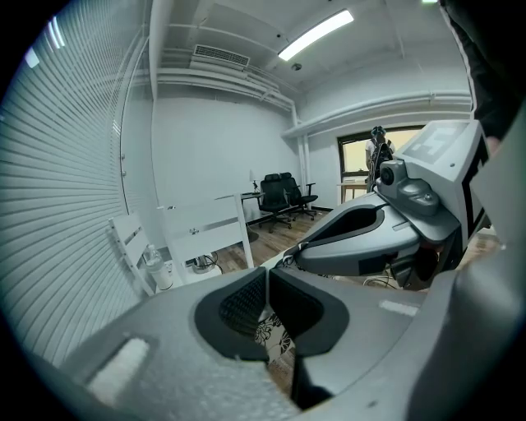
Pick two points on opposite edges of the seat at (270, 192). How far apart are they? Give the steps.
Real size ≈ 107.4 cm
Edge pixels: (266, 175), (278, 222)
Size in pixels = √((278 - 266)² + (222 - 175)²) = 49 px
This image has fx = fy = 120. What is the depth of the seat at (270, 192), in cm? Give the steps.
Distance = focal length × real size / size in pixels = 120 × 107.4 / 49 = 263.0 cm
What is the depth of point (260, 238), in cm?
204.1
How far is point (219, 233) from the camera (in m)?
0.553
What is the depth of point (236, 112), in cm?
219.4
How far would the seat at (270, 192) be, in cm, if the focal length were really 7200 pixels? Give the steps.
Distance = focal length × real size / size in pixels = 7200 × 107.4 / 49 = 15781.2 cm
